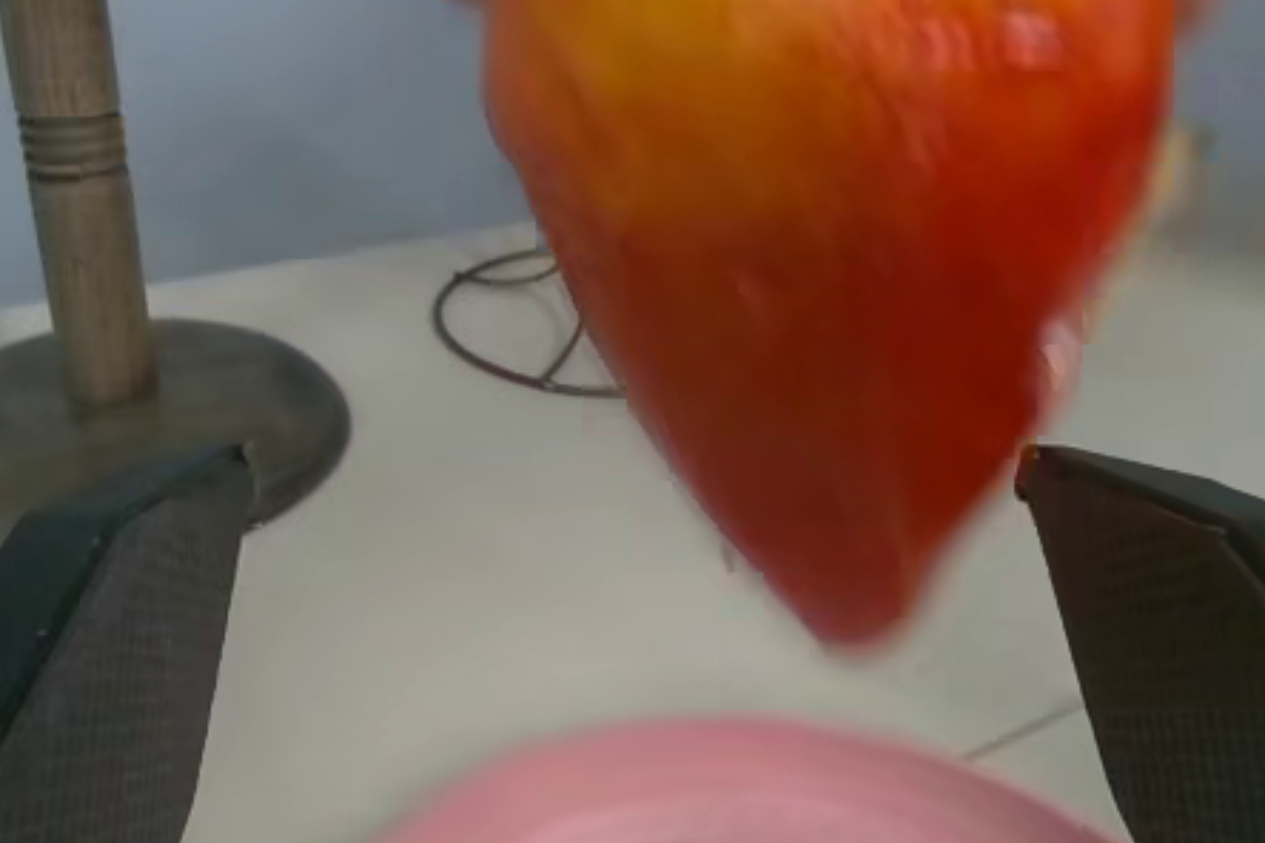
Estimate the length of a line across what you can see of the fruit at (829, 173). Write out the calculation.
Physical size: about 5.0 cm
Endpoints: (570, 291), (1172, 19)
Apparent size = sqrt((1172 - 570)^2 + (291 - 19)^2) = 661 px
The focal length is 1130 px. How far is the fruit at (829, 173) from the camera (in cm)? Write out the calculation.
Distance from the camera = focal length * physical size / apparent size = 1130 * 5.0 / 661 = 8.5 cm
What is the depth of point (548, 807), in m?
0.241
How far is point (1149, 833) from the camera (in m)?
0.083
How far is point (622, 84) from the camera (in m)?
0.083
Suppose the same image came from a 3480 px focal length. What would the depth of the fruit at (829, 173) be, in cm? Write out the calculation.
Distance from the camera = focal length * physical size / apparent size = 3480 * 5.0 / 661 = 26.3 cm
